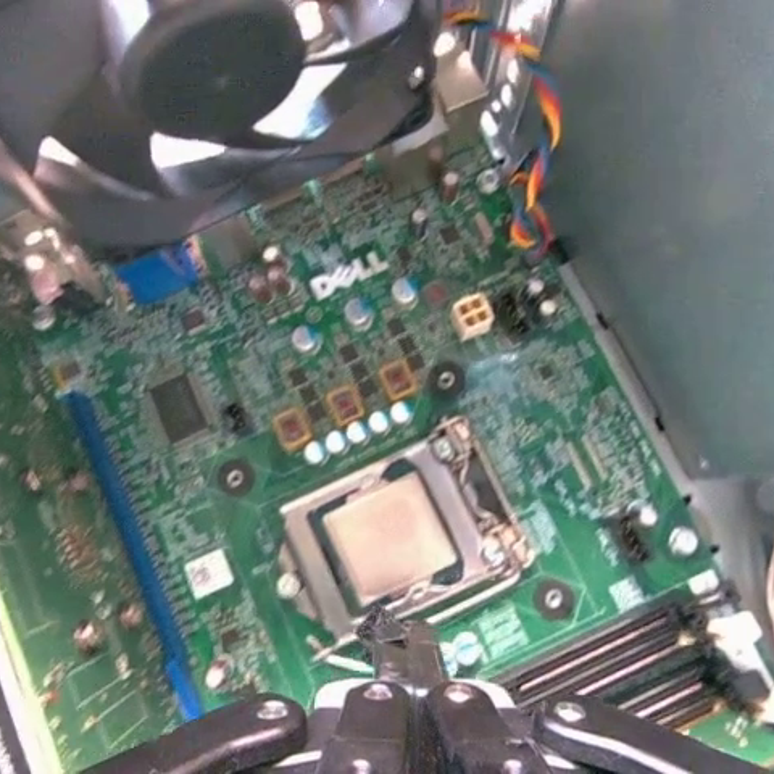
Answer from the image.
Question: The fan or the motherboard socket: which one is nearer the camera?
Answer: The fan

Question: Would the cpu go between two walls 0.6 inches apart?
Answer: No

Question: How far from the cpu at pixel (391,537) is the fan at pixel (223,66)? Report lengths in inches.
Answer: 5.3 inches

